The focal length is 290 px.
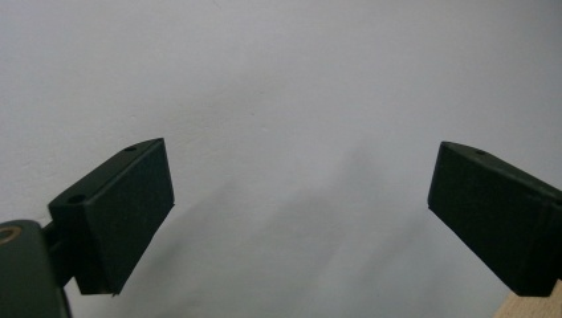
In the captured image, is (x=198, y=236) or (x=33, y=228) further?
(x=198, y=236)

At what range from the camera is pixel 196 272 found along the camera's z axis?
11.1cm

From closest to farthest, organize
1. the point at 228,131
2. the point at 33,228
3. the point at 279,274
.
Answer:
the point at 33,228 → the point at 279,274 → the point at 228,131

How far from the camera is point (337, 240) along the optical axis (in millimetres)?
123

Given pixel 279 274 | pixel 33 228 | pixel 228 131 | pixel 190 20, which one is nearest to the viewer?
pixel 33 228

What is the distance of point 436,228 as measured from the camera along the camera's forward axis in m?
0.13

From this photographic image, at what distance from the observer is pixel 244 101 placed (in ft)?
0.49

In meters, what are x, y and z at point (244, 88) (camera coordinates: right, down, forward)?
(-0.020, -0.038, 0.154)

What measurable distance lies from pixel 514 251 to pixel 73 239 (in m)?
0.10

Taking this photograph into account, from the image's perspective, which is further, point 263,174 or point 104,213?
point 263,174

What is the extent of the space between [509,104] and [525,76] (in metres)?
0.03

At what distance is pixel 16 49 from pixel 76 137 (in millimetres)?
66

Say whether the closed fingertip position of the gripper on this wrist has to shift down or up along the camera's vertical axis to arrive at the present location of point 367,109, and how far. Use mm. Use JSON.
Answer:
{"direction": "up", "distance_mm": 29}

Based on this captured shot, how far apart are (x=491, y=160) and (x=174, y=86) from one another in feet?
0.45

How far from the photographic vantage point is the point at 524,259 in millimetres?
62

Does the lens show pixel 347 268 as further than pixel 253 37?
No

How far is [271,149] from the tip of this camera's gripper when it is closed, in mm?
32

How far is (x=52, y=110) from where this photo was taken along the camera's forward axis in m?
0.13

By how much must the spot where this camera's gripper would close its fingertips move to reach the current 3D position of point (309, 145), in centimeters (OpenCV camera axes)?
(0.4, -0.9, 3.1)

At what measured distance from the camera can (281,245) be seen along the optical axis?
0.12 meters

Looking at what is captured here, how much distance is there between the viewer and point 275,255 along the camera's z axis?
0.384 feet

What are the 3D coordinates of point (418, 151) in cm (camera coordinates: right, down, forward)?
(7.1, -0.4, 14.9)

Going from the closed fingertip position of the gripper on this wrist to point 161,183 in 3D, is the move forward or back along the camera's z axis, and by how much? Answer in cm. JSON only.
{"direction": "back", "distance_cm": 2.7}

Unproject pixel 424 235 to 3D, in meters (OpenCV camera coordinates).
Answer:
(0.065, 0.034, 0.129)

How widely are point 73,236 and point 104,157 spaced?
0.08 metres

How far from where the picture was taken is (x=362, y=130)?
0.495 feet

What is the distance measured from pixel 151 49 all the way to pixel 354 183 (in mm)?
130
